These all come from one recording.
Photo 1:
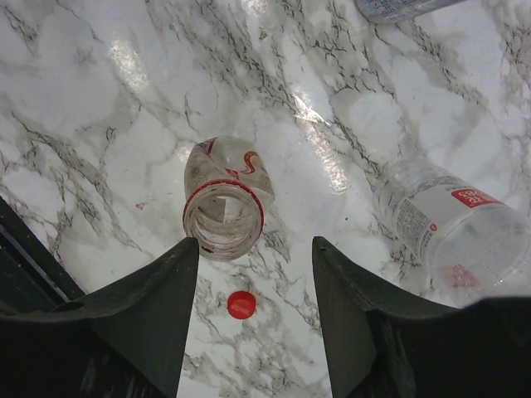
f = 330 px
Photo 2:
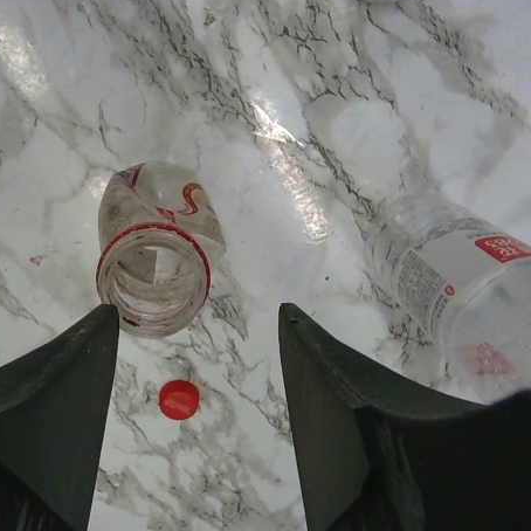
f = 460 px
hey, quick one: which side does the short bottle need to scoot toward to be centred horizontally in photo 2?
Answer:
left
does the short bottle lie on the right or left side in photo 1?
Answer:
right
